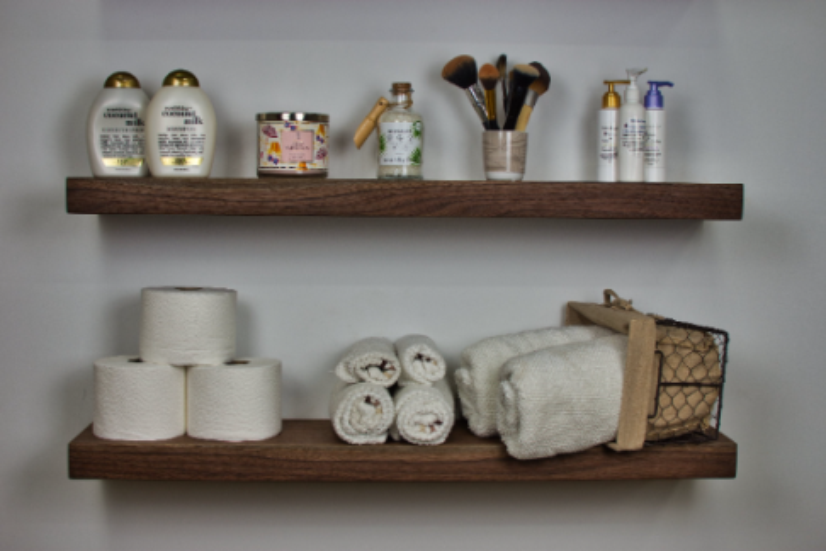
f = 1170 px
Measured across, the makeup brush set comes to 0.12 metres.
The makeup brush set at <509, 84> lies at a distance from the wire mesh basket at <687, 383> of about 0.44 metres.
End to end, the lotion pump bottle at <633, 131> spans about 0.14 metres.
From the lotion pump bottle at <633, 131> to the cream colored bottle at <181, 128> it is 0.56 metres.
